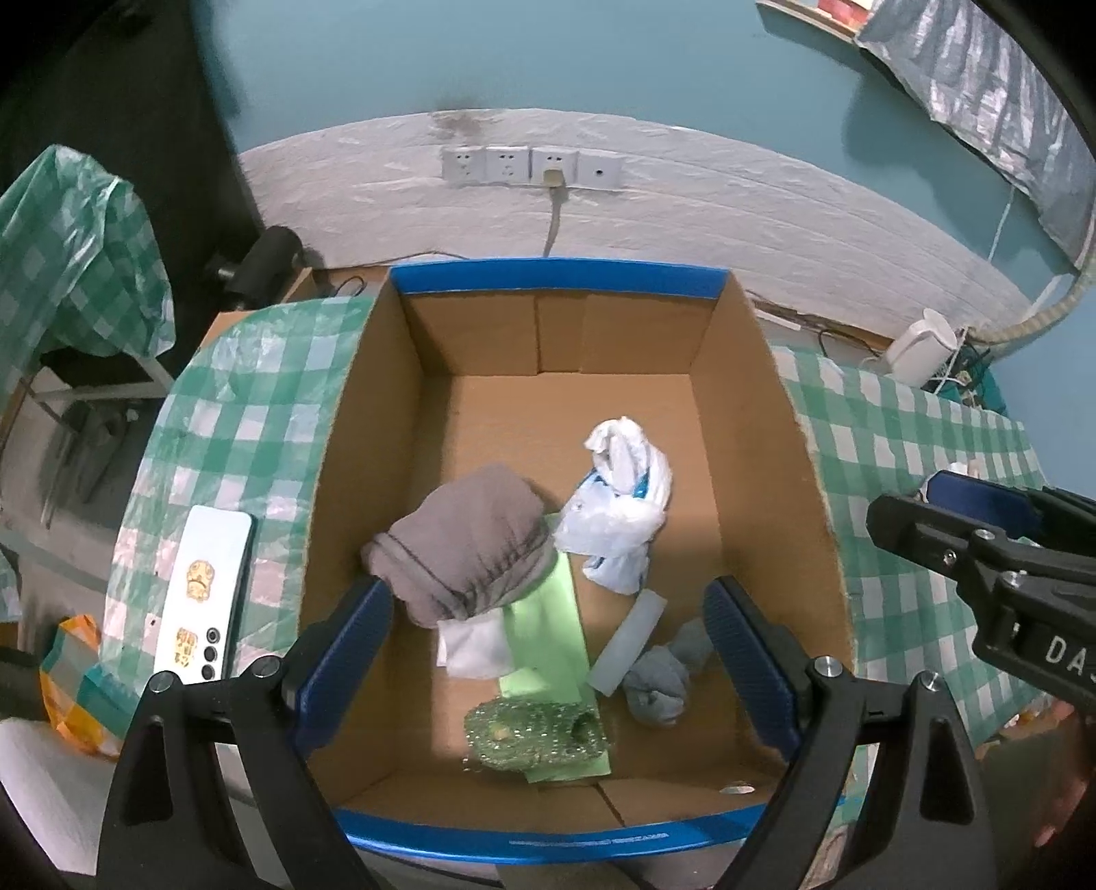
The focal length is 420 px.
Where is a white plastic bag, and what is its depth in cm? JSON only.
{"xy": [614, 511], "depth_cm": 24.0}
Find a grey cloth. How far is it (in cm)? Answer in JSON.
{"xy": [473, 548], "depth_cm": 20.2}
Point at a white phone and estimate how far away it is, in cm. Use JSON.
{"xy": [207, 573], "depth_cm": 24.1}
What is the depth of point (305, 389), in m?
0.326
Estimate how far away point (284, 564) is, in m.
0.263
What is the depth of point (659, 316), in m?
0.271
